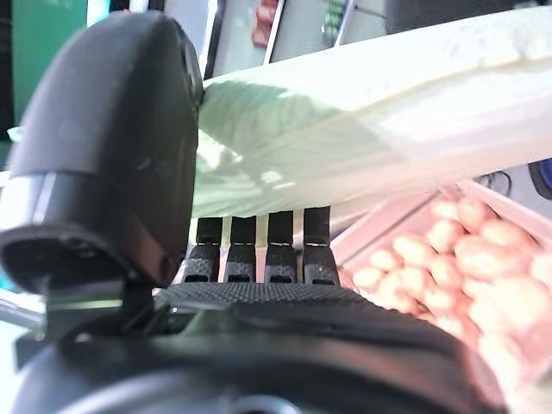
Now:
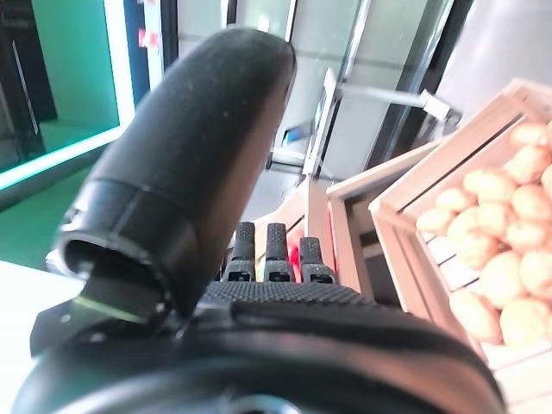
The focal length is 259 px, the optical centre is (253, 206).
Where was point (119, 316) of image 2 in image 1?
moved
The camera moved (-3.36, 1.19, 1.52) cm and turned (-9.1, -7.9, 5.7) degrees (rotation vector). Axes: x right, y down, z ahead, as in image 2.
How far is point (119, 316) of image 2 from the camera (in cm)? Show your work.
Same point in image 1: it moved, so can't triangulate
Estimated depth ≈ 5.2 cm
